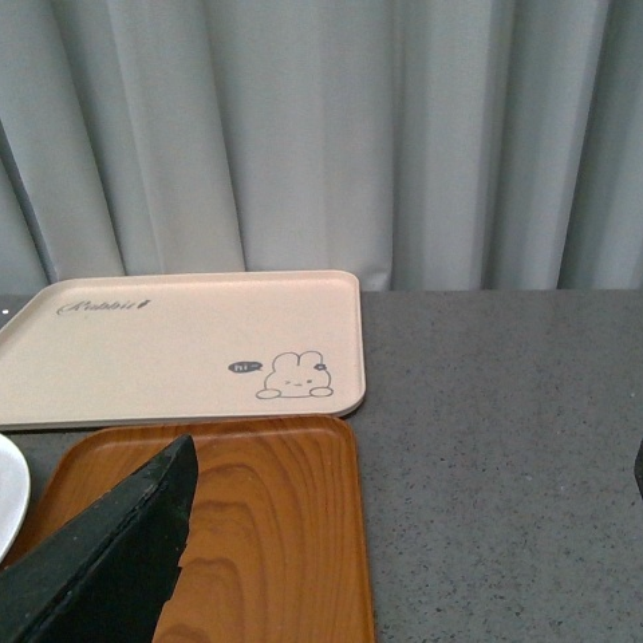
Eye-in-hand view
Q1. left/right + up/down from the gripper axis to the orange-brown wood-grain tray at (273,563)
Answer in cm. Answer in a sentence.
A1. The sideways and vertical offset from the gripper's axis to the orange-brown wood-grain tray at (273,563) is 6.4 centimeters to the left and 22.2 centimeters down.

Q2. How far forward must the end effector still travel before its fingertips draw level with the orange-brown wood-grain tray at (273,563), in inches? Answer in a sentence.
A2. Measured along the approach axis, the fingertips are short of the orange-brown wood-grain tray at (273,563) by 5.4 inches.

